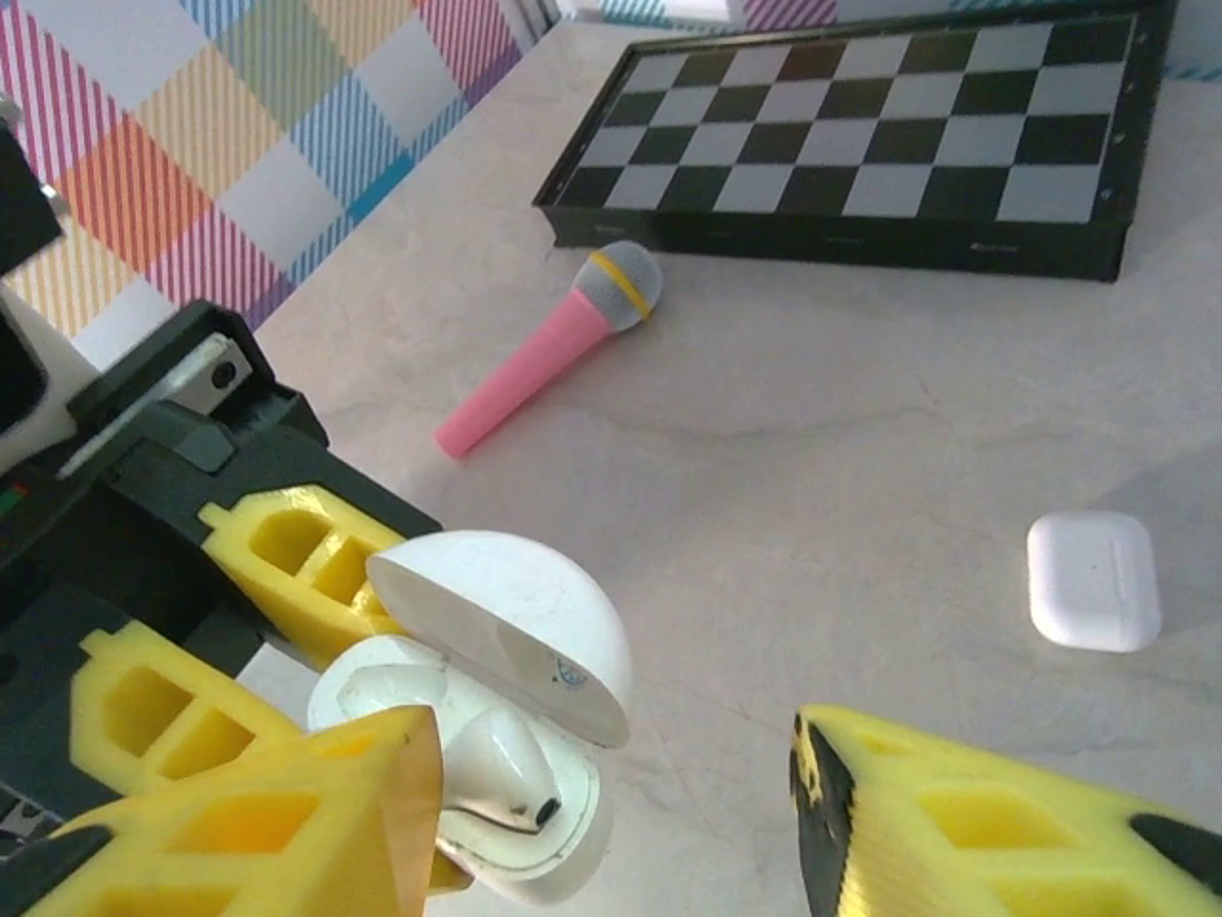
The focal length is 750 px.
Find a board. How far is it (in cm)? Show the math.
Location: (860, 115)
Opposite edges: (597, 105), (1145, 140)
Span in the image = √((1145 − 597)² + (140 − 105)²) = 549 px
Actual span ≈ 35.1 cm
Distance from the camera = focal length × actual span ÷ span in the image = 750 × 35.1 ÷ 549 = 48.0 cm
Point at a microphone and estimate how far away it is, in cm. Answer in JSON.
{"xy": [545, 354], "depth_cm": 46.8}
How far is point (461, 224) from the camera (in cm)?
62.3
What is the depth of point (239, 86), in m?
0.62
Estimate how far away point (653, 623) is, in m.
0.38
